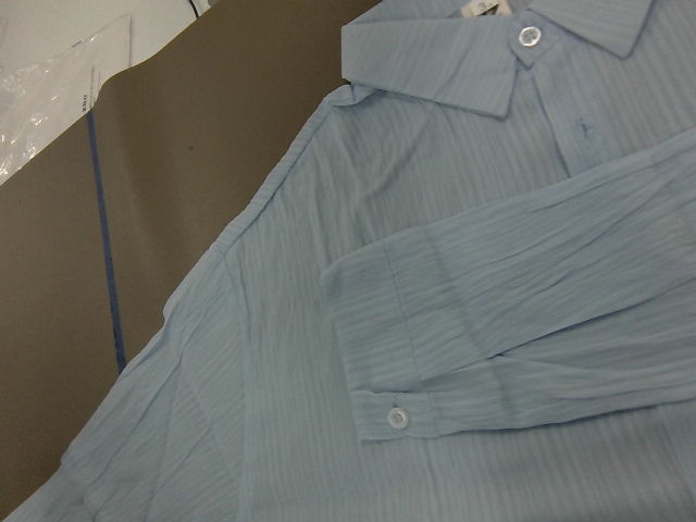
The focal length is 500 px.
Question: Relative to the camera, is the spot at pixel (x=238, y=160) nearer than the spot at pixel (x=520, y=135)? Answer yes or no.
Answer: No.

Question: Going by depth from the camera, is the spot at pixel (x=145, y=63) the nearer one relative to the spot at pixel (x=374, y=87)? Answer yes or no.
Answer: No.

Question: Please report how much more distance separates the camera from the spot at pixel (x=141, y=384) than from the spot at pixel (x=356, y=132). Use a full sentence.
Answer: The spot at pixel (x=141, y=384) is farther from the camera than the spot at pixel (x=356, y=132) by 67 millimetres.

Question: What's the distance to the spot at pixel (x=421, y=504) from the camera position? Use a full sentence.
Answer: The spot at pixel (x=421, y=504) is at a depth of 277 millimetres.

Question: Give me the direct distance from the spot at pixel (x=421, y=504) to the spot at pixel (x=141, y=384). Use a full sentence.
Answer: The real-world distance between the spot at pixel (x=421, y=504) and the spot at pixel (x=141, y=384) is approximately 248 millimetres.

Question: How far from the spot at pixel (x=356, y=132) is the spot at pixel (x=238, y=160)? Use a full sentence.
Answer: The actual distance between the spot at pixel (x=238, y=160) and the spot at pixel (x=356, y=132) is close to 106 millimetres.

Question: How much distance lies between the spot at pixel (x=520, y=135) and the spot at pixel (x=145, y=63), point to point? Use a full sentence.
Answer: The distance separating the spot at pixel (x=520, y=135) and the spot at pixel (x=145, y=63) is roughly 363 millimetres.

